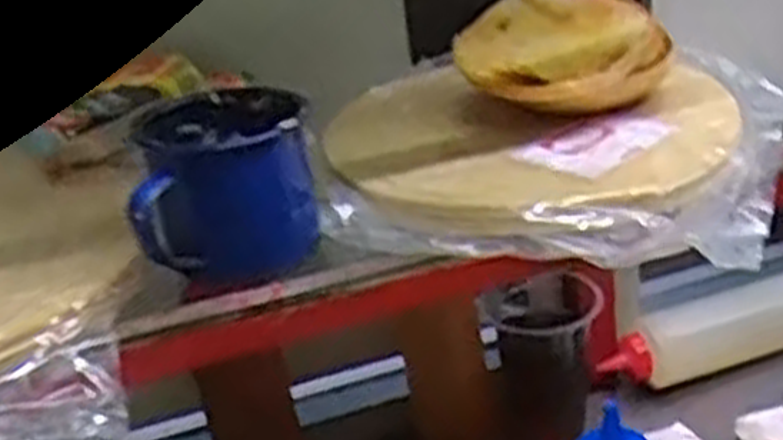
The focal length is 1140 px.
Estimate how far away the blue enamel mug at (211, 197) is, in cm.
51.2
